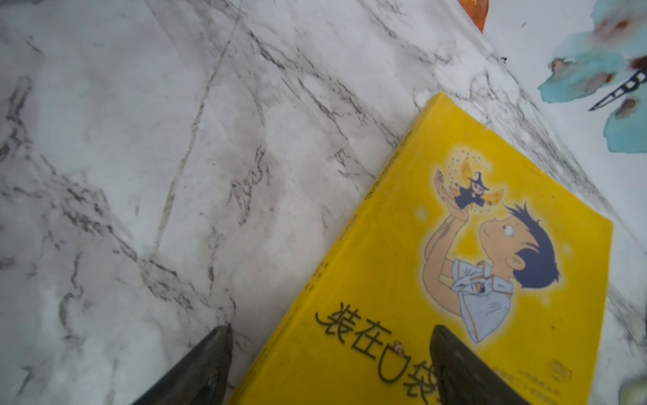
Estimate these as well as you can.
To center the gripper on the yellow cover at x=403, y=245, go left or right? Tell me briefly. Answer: Looks like right.
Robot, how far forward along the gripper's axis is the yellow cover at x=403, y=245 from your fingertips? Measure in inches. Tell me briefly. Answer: 1.2 inches from the fingertips.
